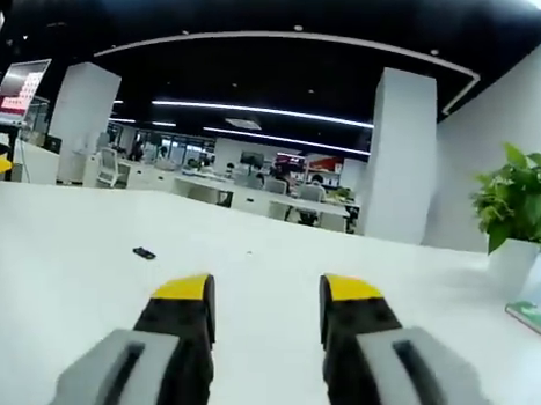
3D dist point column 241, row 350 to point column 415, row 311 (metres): 0.29
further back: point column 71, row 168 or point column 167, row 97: point column 167, row 97
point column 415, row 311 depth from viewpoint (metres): 0.32
